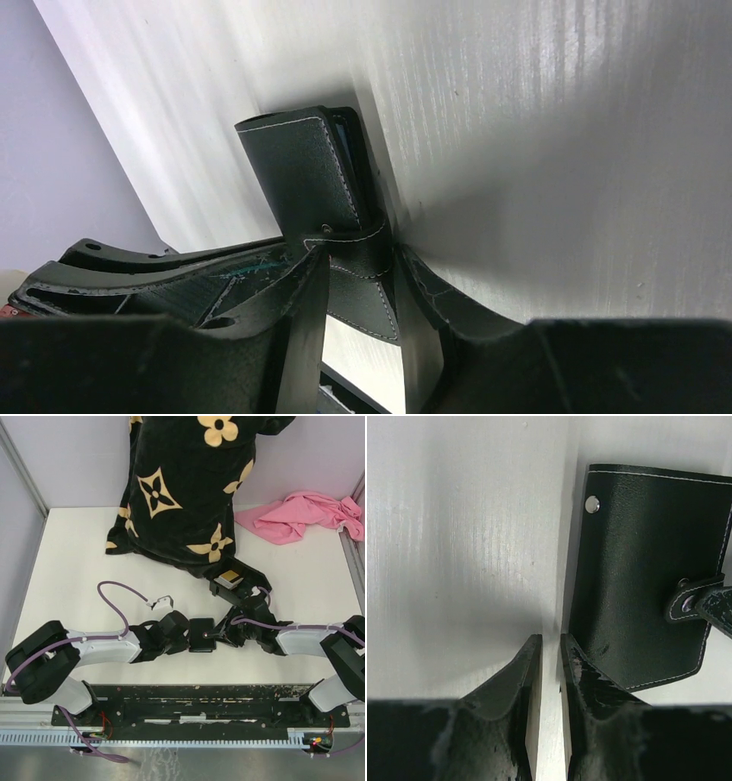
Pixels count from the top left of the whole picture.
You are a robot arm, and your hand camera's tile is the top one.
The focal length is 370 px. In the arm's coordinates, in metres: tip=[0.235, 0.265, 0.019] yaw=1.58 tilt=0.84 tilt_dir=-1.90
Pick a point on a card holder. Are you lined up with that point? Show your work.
Card holder: at (302, 172)
Going straight down, the gripper lands at: (360, 250)
Error right in the picture ~ -0.030 m
Error up in the picture ~ 0.025 m
Picture right, in the arm's axes = (cos(yaw), sin(yaw)) = (cos(1.58), sin(1.58)) = (-0.009, 1.000)
Picture up, in the arm's axes = (-sin(yaw), cos(yaw)) = (-1.000, -0.009)
Move = error right * picture right + error up * picture up = -0.030 * (-0.009, 1.000) + 0.025 * (-1.000, -0.009) = (-0.025, -0.030) m
Target = tip + move = (0.235, 0.265) + (-0.025, -0.030) = (0.210, 0.235) m
Length of the move = sqrt((-0.025)**2 + (-0.030)**2) = 0.039 m
Lined up (within 0.02 m)? 0.039 >= 0.02, so no
